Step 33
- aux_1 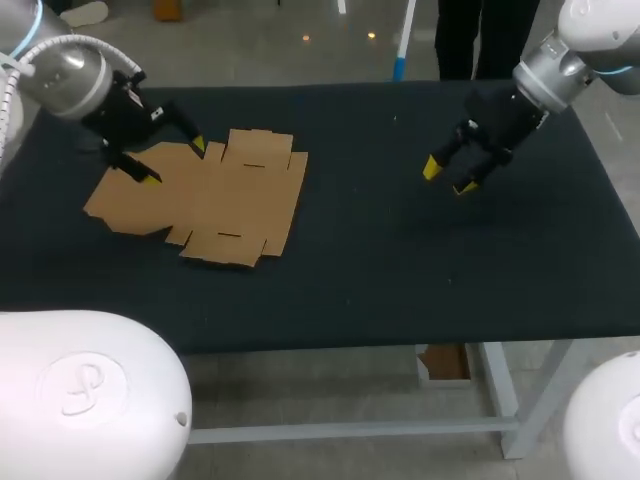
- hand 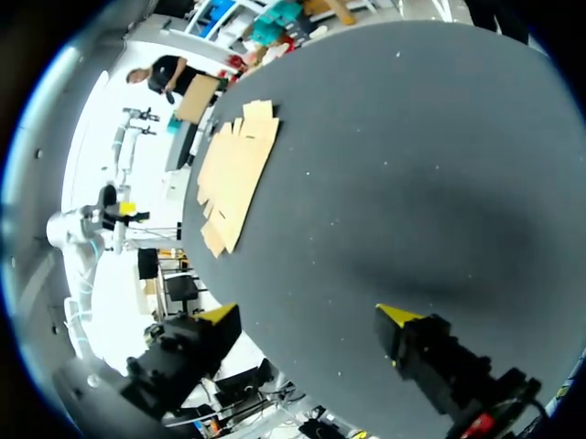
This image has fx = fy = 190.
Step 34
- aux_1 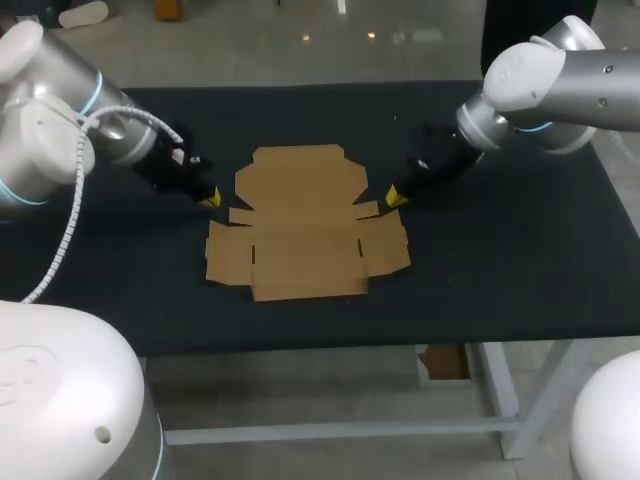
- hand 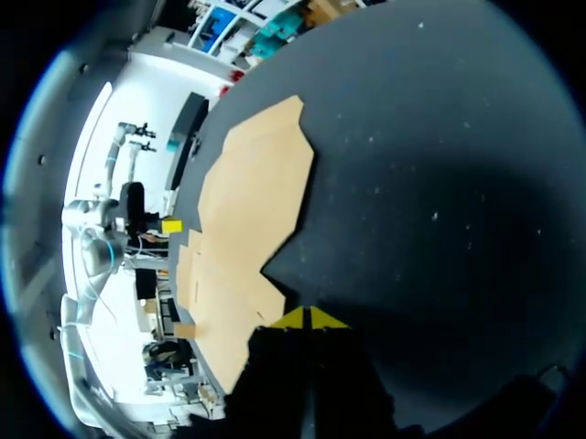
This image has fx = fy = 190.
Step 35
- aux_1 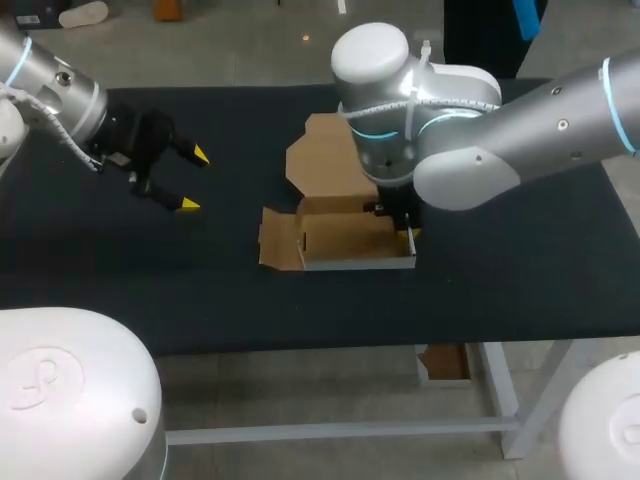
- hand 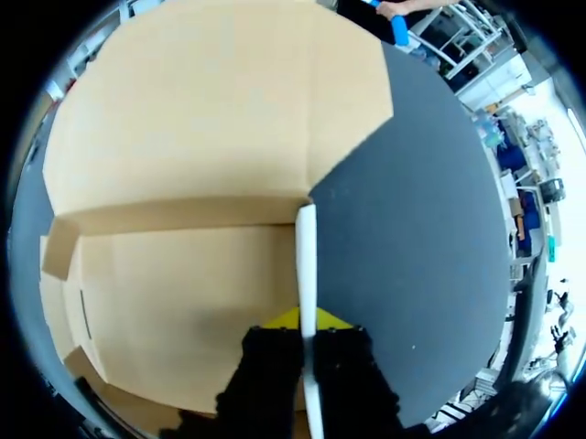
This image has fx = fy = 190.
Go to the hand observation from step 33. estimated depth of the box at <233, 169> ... 40.6 cm.
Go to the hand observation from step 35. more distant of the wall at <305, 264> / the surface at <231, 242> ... The surface at <231, 242>.
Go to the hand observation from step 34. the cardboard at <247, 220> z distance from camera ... 18.6 cm.
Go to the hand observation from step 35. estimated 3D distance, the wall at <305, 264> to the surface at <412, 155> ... 16.5 cm.
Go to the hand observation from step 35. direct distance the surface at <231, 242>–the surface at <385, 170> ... 13.2 cm.
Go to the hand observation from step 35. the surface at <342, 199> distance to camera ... 13.1 cm.
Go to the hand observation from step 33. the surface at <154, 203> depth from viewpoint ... 223.2 cm.
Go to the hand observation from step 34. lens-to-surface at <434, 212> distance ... 7.7 cm.
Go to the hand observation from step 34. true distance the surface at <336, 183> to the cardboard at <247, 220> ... 10.4 cm.
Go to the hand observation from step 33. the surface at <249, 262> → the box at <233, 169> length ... 22.2 cm.
